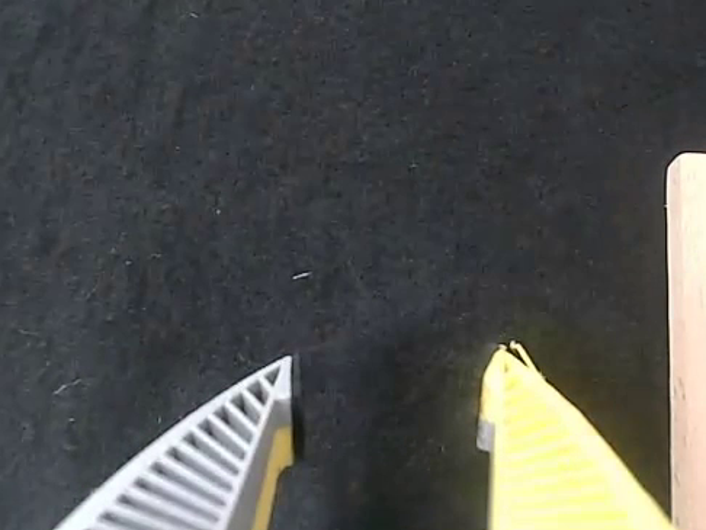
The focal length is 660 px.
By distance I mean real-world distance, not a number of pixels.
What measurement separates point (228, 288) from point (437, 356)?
2.09 inches

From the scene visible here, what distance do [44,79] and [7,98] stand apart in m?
0.011

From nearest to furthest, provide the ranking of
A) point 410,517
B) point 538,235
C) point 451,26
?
point 410,517
point 538,235
point 451,26

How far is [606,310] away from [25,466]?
138 millimetres

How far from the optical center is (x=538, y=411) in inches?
4.40

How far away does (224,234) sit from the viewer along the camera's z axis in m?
0.166

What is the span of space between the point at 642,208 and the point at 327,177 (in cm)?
7.9

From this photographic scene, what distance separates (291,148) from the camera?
174 mm

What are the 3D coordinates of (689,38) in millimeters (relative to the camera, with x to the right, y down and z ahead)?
(92, -62, 185)

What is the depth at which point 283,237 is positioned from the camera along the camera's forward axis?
16.5 cm

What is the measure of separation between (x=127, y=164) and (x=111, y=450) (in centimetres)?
7.3

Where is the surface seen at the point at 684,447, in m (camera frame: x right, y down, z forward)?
(0.071, 0.039, 0.145)

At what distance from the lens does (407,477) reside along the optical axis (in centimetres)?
14.6

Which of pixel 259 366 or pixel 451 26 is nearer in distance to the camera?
pixel 259 366

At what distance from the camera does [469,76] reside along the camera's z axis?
18.1 cm

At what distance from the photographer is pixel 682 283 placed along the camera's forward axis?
0.520ft

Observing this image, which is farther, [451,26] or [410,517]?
[451,26]

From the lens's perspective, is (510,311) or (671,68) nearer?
(510,311)

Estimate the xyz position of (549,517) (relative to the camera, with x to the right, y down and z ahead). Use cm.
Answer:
(2.6, 3.3, 8.8)

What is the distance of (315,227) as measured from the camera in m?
0.166

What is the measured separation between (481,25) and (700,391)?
11.0 centimetres

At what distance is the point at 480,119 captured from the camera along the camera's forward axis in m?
0.176

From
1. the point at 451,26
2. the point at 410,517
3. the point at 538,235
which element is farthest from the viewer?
the point at 451,26
